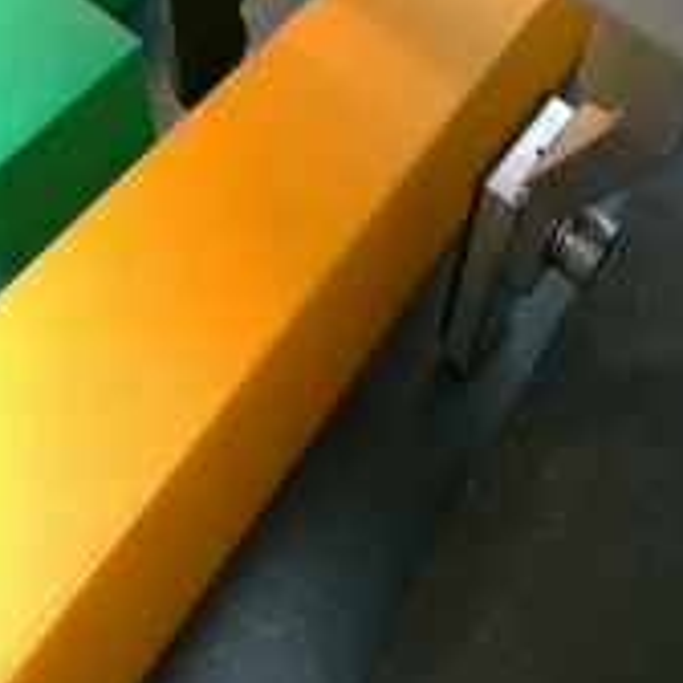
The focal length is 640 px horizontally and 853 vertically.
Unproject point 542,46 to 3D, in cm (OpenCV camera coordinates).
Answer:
(4.4, -4.9, 14.1)

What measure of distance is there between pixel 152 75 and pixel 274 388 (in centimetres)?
10.6

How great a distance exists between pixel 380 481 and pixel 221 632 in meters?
0.036

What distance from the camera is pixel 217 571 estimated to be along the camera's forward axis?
115 millimetres

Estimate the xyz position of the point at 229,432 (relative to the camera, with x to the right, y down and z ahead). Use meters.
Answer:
(-0.017, 0.010, 0.093)

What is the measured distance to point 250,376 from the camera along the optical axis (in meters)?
0.091

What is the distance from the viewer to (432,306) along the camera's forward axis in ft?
0.469

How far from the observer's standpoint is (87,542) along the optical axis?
7.9 centimetres

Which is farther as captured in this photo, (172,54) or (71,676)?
(172,54)

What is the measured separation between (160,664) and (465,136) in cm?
9.2

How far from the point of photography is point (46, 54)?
0.424 feet

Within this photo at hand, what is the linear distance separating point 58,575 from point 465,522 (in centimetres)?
6.4

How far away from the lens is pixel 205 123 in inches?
4.42

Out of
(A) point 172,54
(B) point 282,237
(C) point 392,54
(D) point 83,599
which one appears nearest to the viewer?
(D) point 83,599

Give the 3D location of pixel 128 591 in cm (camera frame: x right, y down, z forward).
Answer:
(-3.0, 2.6, 8.7)

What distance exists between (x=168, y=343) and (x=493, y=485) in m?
0.058

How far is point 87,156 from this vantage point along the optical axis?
0.434ft

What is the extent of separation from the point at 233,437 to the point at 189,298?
1.7cm

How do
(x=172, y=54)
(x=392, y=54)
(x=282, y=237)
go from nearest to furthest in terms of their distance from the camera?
(x=282, y=237), (x=392, y=54), (x=172, y=54)

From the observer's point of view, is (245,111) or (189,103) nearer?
(245,111)

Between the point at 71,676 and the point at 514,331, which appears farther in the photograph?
the point at 514,331

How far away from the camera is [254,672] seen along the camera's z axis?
10.8 centimetres

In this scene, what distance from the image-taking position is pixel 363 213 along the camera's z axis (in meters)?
0.105
